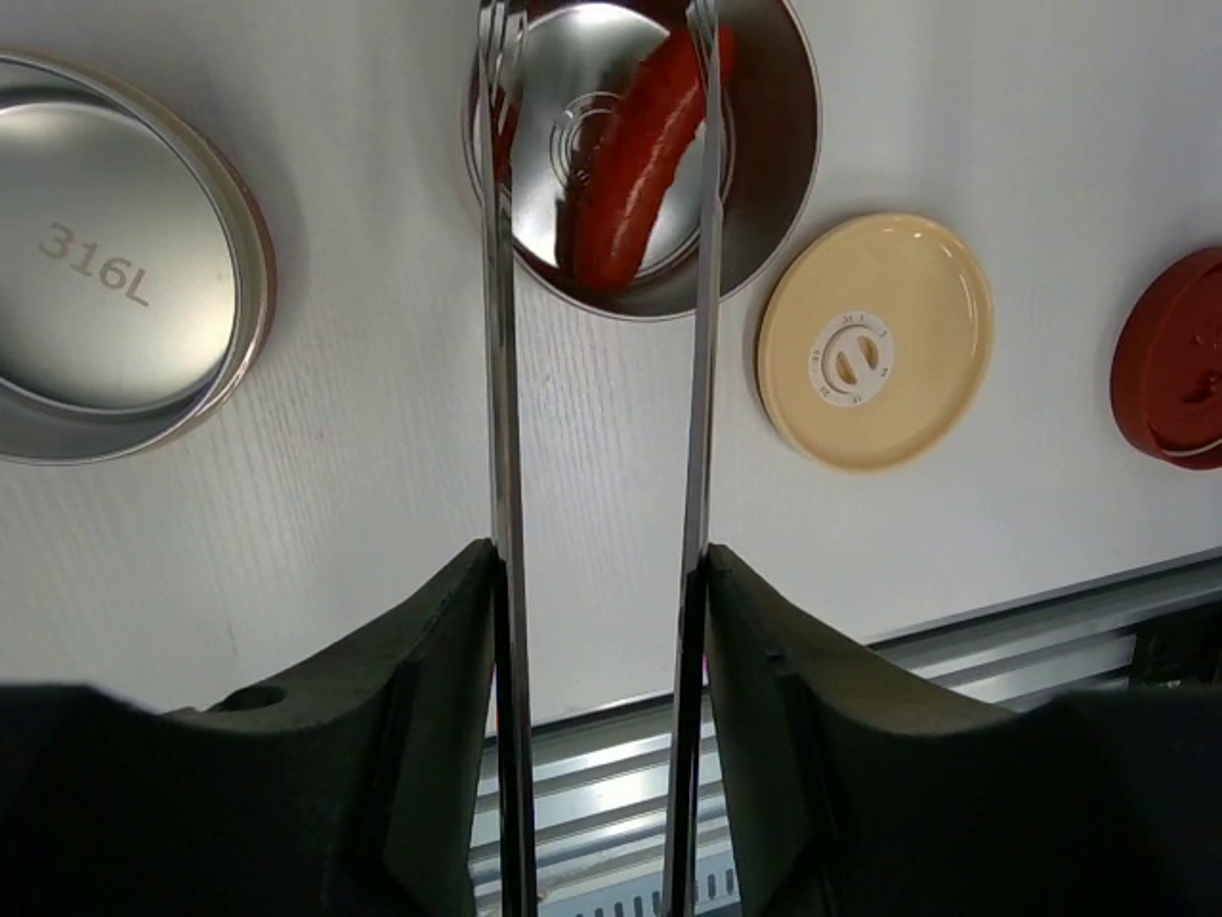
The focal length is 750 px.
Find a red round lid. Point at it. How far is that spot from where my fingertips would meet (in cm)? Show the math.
Where the fingertips would meet: at (604, 562), depth ~ 14.9 cm
Red round lid: at (1169, 352), depth ~ 37.7 cm
Ahead = object depth - fingertip depth = 37.7 - 14.9 = 22.8 cm
Right of the fingertips ~ 28.6 cm
Down from the fingertips ~ -7.7 cm
Distance = sqrt(ahead**2 + right**2 + down**2) = sqrt(22.8**2 + 28.6**2 + (-7.7)**2) = 37.4 cm
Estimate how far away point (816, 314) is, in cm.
31.7
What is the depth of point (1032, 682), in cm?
43.7
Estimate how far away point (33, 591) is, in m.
0.276
